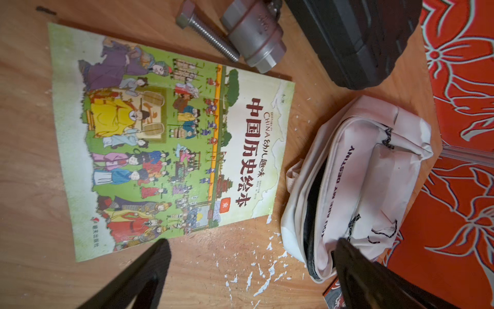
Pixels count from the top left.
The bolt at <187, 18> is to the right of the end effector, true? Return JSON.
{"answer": false}
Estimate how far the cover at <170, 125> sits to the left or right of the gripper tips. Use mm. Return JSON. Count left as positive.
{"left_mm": 79}
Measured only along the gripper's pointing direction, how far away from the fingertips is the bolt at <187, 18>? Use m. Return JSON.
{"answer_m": 0.12}
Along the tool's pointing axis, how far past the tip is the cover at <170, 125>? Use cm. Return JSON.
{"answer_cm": 10}
